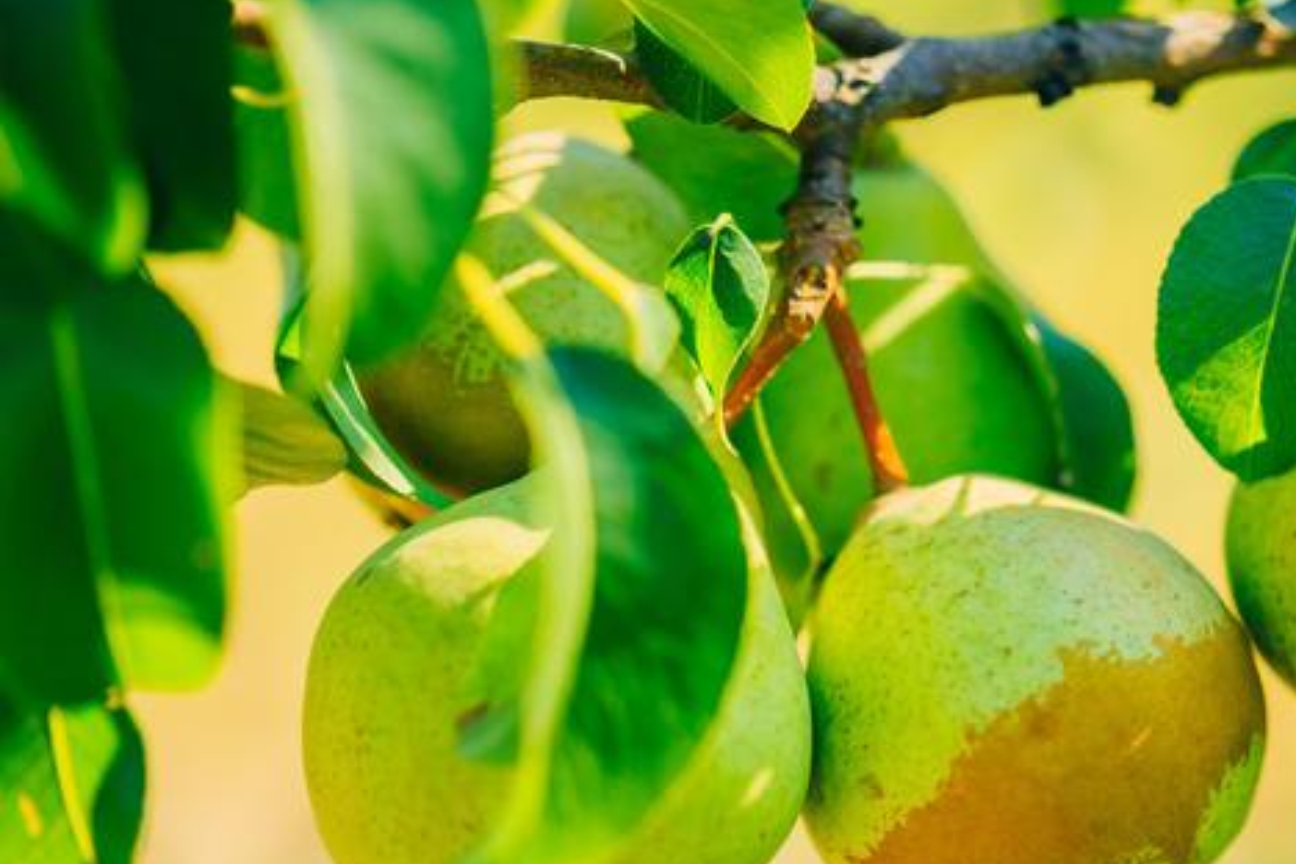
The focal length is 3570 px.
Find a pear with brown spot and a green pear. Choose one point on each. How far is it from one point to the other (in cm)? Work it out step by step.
Pear with brown spot: pixel (1023, 721), depth ≈ 54.5 cm
Green pear: pixel (455, 796), depth ≈ 49.5 cm
Offset across the image ≈ 8.1 cm
Depth offset = 54.5 - 49.5 = 5.0 cm
Total distance = √(offset across the image² + depth offset²) = √(8.1² + 5.0²) = 9.5 cm
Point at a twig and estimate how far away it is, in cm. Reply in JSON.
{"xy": [990, 54], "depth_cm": 60.9}
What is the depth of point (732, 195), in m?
0.617
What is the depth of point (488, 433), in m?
0.579
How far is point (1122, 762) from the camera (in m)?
0.550
